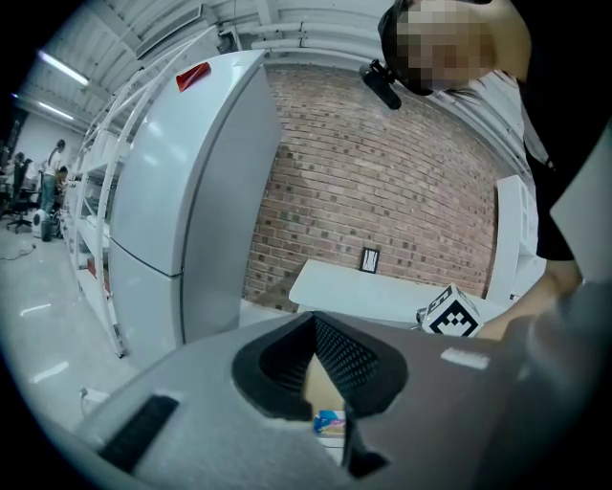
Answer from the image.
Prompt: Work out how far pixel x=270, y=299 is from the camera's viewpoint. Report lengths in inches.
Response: 35.2 in, roughly.

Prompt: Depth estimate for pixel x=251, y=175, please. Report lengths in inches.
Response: About 23.9 in.

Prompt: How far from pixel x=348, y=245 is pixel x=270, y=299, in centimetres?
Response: I get 61.6 cm.

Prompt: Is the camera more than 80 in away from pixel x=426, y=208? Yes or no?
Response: no

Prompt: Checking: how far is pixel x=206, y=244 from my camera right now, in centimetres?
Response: Its depth is about 43.2 cm.

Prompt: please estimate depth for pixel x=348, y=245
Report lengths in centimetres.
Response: It's 87.2 cm away.

